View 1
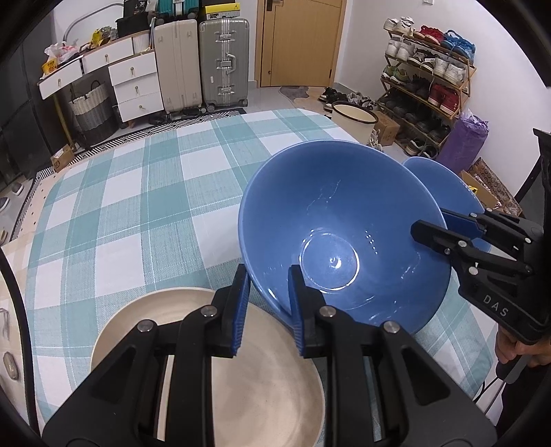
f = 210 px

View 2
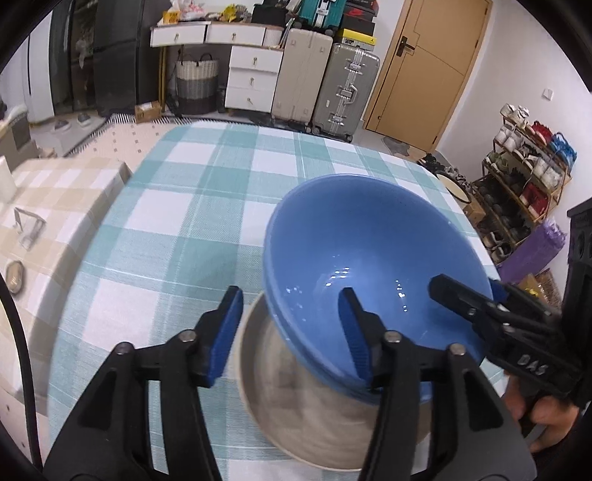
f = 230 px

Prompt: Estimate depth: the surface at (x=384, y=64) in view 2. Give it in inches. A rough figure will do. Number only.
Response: 71

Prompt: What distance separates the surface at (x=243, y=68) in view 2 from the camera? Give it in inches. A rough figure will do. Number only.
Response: 55

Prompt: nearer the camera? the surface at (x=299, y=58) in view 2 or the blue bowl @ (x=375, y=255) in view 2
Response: blue bowl @ (x=375, y=255) in view 2

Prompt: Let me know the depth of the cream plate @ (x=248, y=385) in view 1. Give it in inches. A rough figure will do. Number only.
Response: 7

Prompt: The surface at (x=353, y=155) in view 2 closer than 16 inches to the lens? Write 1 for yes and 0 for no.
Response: 0

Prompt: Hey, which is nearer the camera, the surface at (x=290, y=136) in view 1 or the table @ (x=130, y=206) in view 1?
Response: table @ (x=130, y=206) in view 1

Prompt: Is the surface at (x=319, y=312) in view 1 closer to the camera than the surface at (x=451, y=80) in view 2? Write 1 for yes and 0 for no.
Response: 1

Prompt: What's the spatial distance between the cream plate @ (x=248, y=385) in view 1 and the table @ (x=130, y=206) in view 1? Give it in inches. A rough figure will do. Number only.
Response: 13

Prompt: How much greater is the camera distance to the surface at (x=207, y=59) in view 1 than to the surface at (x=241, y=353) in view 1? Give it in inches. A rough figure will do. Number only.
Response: 46

